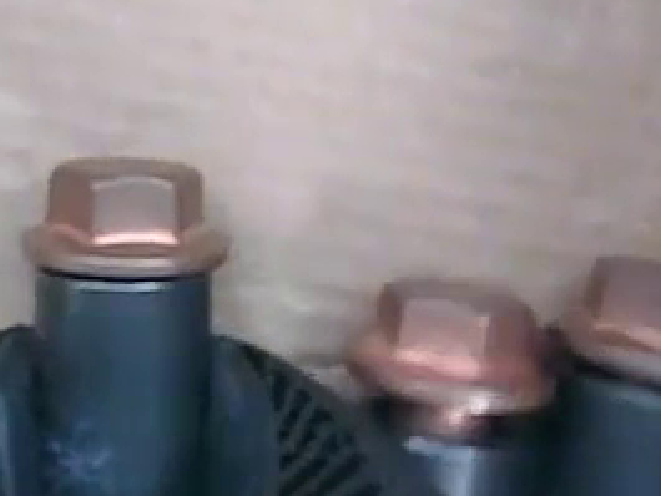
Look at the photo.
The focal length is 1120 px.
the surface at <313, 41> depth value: 0.13 m
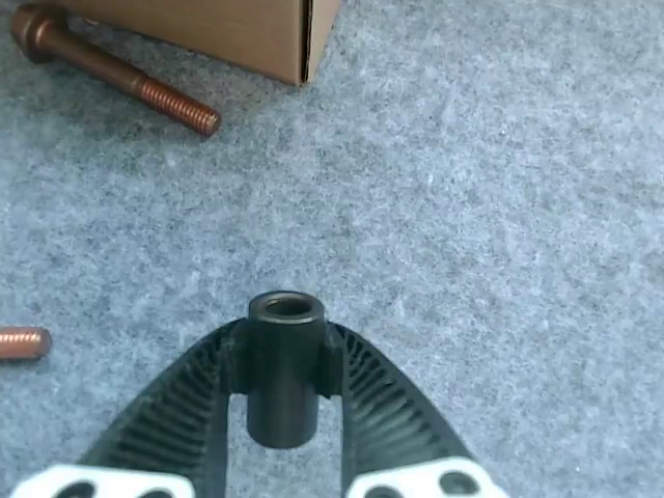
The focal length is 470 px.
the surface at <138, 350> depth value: 0.15 m
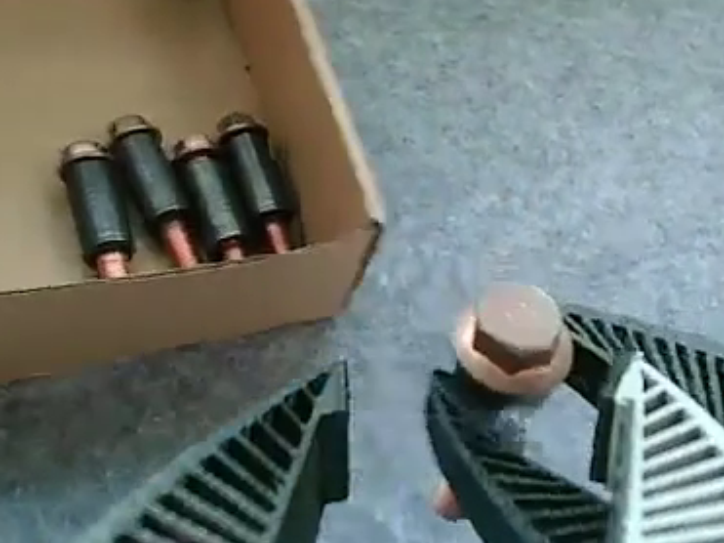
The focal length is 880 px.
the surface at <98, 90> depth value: 0.34 m
